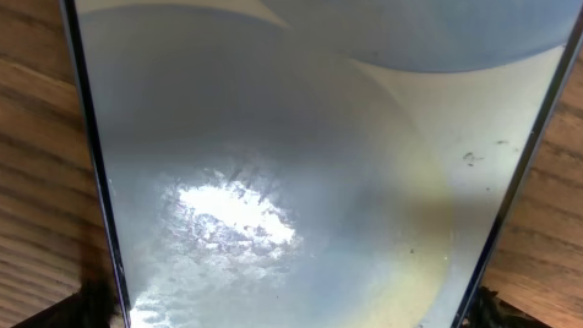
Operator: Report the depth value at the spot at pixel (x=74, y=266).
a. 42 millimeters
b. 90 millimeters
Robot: b. 90 millimeters
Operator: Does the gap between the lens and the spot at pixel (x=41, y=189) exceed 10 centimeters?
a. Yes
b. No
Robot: b. No
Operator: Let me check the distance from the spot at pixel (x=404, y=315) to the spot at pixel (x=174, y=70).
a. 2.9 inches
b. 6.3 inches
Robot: a. 2.9 inches
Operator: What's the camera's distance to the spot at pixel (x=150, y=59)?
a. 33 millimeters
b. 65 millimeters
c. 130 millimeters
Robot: b. 65 millimeters
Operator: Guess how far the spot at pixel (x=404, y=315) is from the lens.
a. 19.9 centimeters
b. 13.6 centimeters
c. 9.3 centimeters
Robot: c. 9.3 centimeters
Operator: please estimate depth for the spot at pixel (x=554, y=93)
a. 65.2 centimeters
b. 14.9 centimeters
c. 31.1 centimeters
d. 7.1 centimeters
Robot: d. 7.1 centimeters
